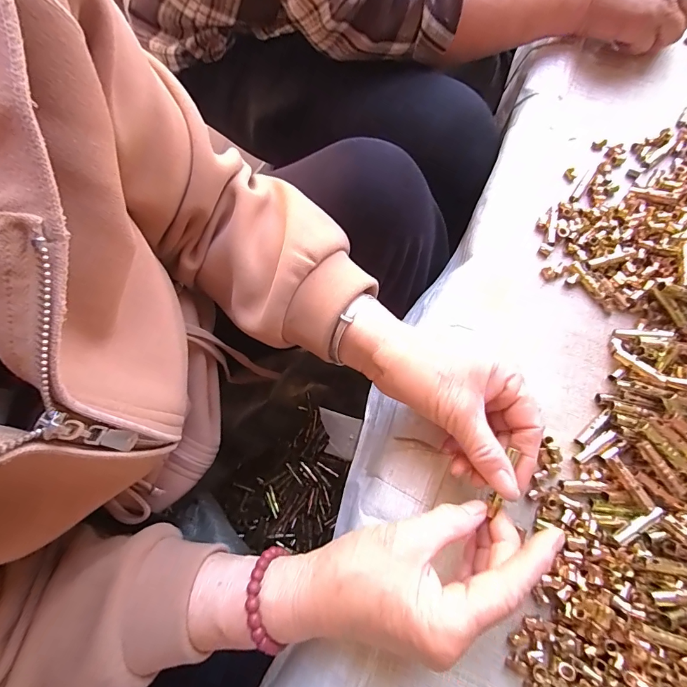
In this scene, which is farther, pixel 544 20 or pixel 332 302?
pixel 544 20

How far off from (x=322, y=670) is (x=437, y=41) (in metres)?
0.532

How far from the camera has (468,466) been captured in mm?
261

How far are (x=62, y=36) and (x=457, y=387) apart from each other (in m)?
0.245

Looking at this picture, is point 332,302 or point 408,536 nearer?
point 408,536

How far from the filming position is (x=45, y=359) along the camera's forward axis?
13.9cm

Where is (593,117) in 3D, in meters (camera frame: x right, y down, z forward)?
(0.247, -0.223, 0.392)

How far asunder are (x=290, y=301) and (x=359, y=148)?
0.144 metres

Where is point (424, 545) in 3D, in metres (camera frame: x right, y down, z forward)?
(0.047, 0.116, 0.228)

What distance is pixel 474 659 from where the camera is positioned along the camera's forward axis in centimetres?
26.9

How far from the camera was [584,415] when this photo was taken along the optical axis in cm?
31.1

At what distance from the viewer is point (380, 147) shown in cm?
32.4

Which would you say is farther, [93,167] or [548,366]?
[548,366]

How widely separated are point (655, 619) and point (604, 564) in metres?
0.037

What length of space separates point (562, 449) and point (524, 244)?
0.180 metres

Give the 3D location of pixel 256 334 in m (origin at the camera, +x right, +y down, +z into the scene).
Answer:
(-0.067, -0.007, 0.306)

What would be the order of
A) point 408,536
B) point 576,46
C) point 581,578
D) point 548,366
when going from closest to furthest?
point 408,536 < point 581,578 < point 548,366 < point 576,46

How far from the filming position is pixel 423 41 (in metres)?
0.375

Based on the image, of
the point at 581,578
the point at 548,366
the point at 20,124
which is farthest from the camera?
the point at 548,366

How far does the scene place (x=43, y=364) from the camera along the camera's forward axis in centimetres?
13.9

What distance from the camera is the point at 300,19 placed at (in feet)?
1.255

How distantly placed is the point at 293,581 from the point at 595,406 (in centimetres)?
25.8

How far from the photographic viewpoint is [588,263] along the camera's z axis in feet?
1.118
